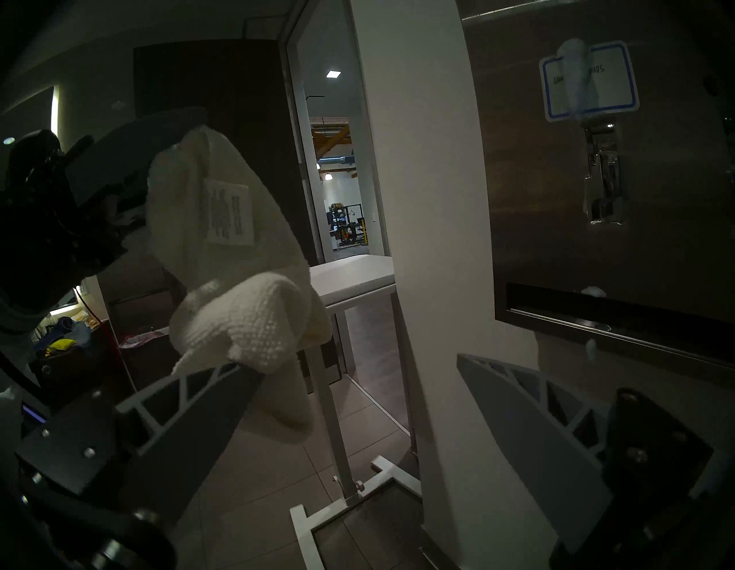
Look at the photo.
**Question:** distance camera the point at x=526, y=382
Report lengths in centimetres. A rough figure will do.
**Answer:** About 8 cm from the camera.

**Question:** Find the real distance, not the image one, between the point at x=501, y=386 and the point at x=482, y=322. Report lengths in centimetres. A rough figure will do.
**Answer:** That's roughly 39 cm.

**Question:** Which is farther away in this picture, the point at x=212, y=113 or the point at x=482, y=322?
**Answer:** Looks like the point at x=212, y=113.

